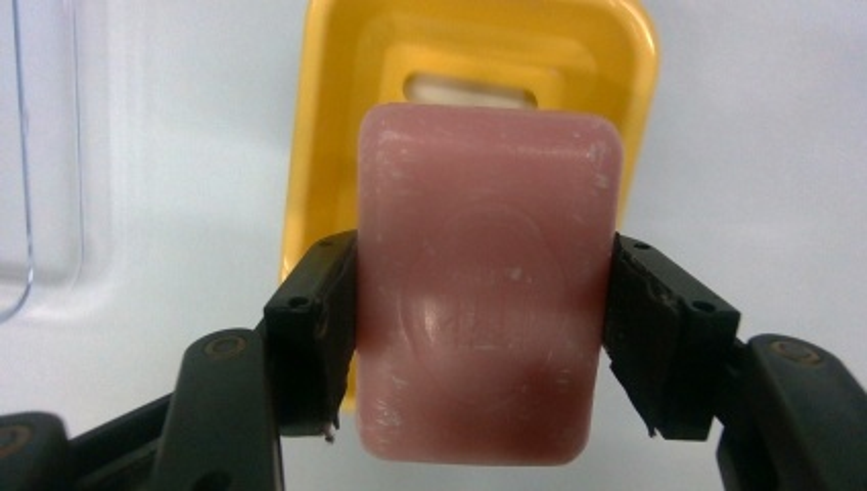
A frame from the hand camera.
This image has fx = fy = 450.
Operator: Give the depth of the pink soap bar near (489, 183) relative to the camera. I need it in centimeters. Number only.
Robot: 8.2
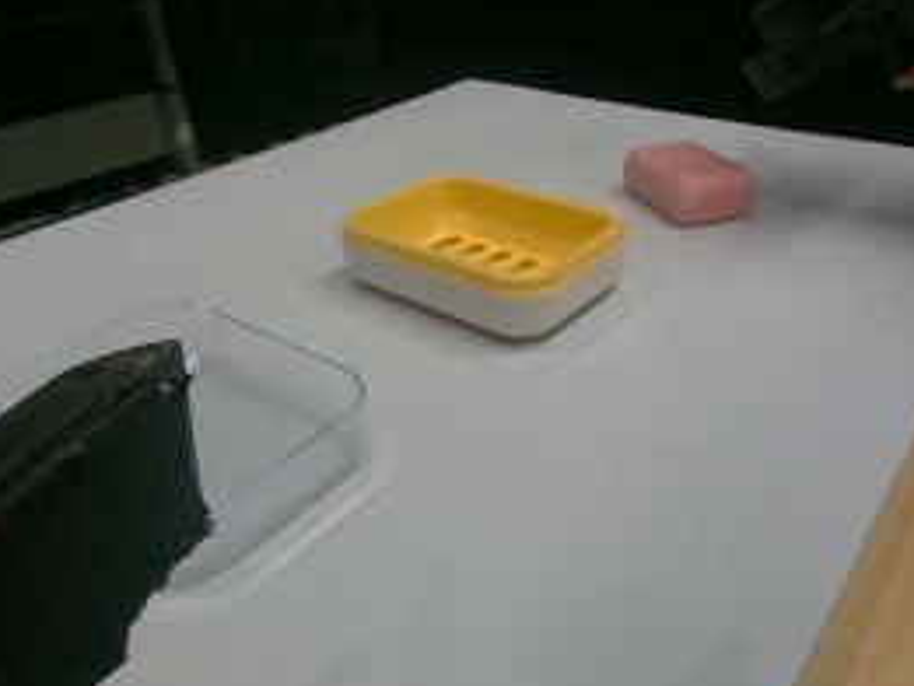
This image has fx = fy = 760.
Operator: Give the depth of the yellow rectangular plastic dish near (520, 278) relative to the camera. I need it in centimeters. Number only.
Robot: 33.5
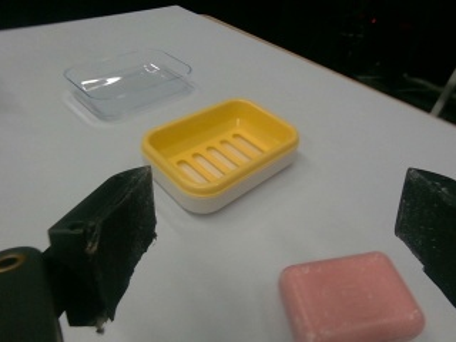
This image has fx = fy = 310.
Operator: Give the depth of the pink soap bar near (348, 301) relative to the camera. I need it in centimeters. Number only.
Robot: 18.1
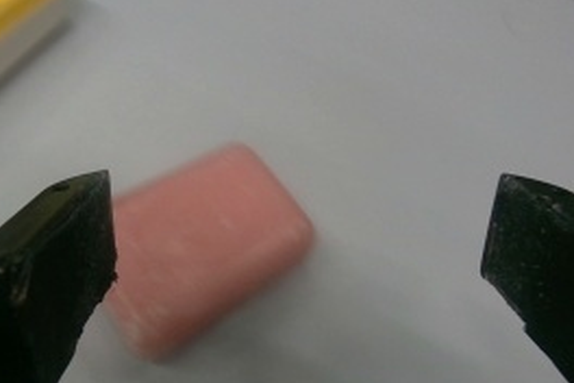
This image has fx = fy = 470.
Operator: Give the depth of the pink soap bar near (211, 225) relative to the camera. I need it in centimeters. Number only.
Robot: 16.5
